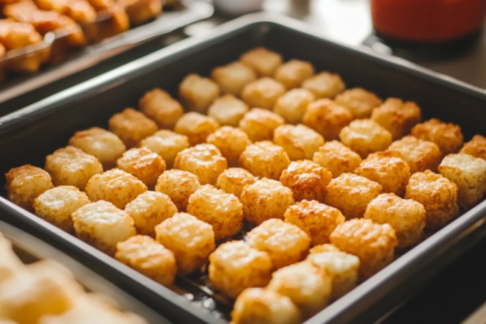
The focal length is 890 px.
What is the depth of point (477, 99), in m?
0.44
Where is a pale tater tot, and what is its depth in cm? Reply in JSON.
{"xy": [366, 244], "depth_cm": 36.7}
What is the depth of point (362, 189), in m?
0.41
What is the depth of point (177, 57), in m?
0.49
